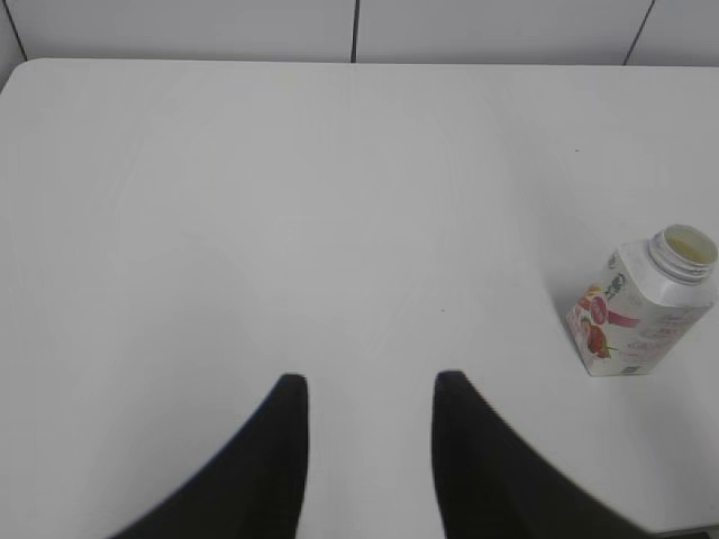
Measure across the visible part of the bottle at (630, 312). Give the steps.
Actual span ~ 12.3 cm
Opposite edges: (584, 362), (704, 235)
Span in the image = sqrt((704 - 584)**2 + (362 - 235)**2) = 175 px
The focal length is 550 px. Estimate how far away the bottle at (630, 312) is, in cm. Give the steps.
Distance = focal length * actual span / span in the image = 550 * 12.3 / 175 = 38.7 cm
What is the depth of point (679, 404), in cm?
40.1
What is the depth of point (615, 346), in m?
0.389
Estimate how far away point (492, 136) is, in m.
0.611
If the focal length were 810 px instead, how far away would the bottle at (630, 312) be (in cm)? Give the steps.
Distance = focal length * actual span / span in the image = 810 * 12.3 / 175 = 56.9 cm
